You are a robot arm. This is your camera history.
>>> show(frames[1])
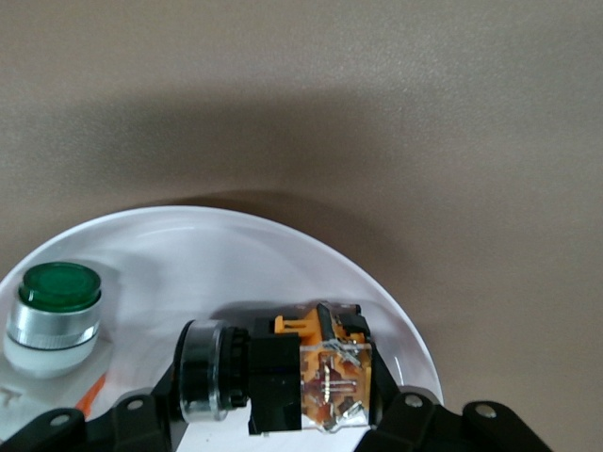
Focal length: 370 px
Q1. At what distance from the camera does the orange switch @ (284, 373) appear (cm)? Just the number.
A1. 12.1

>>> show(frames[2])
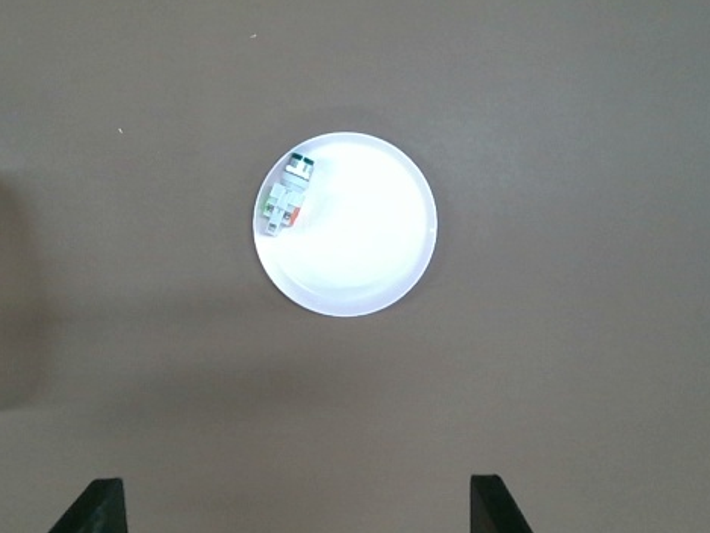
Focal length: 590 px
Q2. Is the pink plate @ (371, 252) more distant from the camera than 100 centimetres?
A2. no

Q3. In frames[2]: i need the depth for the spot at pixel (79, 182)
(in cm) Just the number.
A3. 60.7

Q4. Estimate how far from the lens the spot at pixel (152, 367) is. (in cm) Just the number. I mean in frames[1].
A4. 15.7

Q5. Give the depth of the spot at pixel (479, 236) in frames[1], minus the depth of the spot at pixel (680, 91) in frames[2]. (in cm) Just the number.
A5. -45.8

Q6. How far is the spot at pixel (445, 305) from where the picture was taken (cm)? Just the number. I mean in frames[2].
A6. 61.8

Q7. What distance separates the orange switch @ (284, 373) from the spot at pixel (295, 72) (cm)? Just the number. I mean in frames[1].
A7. 10.2

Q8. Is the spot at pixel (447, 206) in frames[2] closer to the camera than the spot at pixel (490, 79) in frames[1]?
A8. no

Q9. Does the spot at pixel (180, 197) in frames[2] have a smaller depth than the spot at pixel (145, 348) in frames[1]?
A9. no

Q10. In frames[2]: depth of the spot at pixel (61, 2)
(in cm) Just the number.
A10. 59.0

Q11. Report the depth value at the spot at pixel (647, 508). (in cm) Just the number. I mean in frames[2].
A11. 63.8

